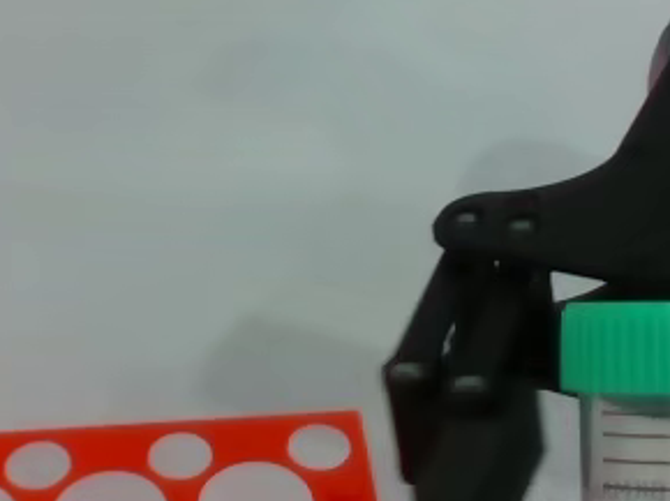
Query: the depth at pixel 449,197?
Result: 548 mm
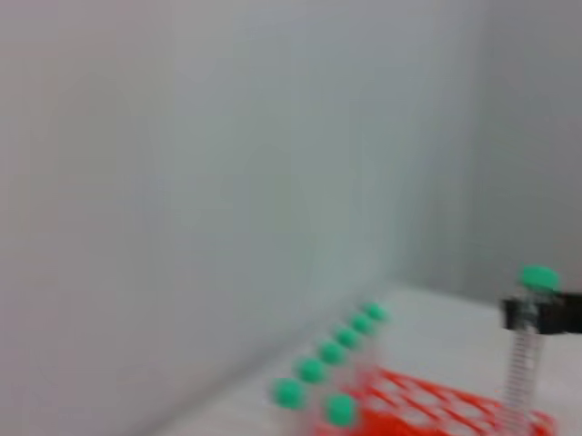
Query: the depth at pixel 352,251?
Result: 834 mm
